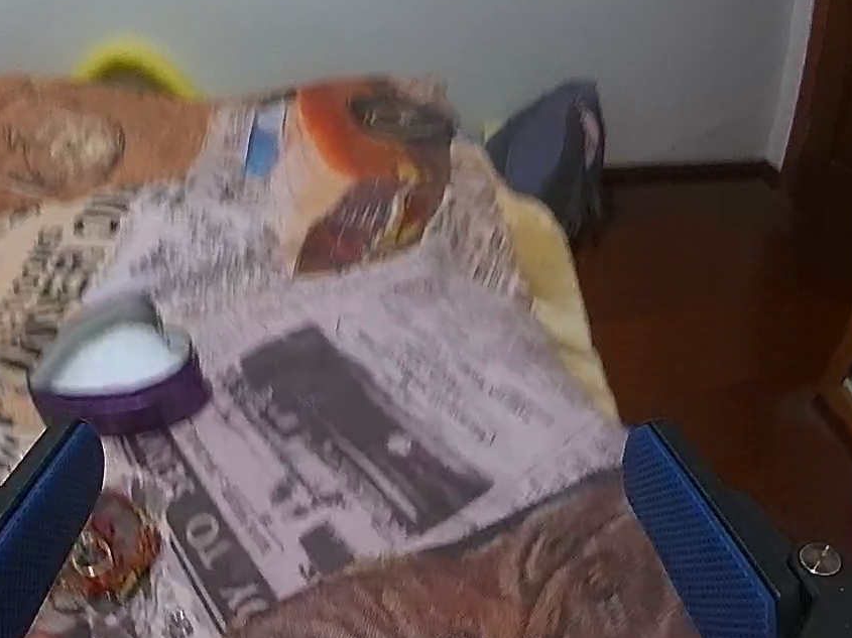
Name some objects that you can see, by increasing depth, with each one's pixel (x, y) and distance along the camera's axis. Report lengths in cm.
purple round container: [169, 400]; 32.3 cm
dark blue backpack: [551, 150]; 144.9 cm

